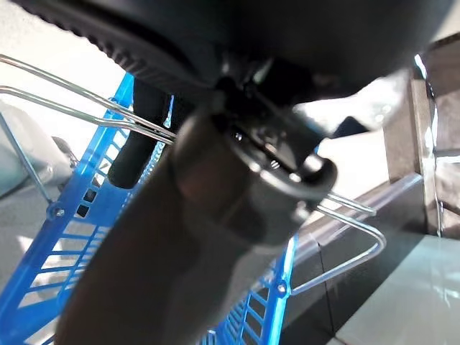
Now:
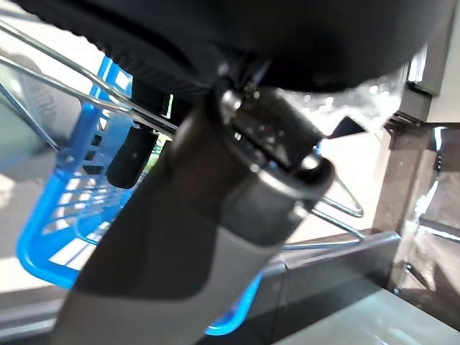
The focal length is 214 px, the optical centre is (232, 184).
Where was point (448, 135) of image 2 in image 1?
[430, 59]
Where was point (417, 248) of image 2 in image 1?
[442, 182]
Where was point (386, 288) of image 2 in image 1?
[428, 233]
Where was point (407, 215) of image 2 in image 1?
[420, 153]
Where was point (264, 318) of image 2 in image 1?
[317, 307]
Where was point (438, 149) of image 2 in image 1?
[425, 77]
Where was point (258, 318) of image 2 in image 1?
[312, 309]
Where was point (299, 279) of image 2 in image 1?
[337, 253]
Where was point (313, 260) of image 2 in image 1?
[345, 229]
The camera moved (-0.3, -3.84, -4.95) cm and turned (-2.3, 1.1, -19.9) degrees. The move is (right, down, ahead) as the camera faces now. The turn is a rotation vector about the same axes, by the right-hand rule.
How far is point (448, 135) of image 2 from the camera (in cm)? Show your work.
Match in image 1: (430, 59)
Lens distortion: too large to triangulate
Estimated depth ~ 105.7 cm
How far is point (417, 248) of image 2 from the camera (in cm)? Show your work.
Match in image 1: (442, 182)
Lens distortion: small
Corrected for the turn = (442, 182) rotated by (2.3, -1.1, 19.9) degrees = (423, 243)
Parallax in x = 423 - 417 = 6 px, too small to triangulate
Estimated depth ~ 120.3 cm
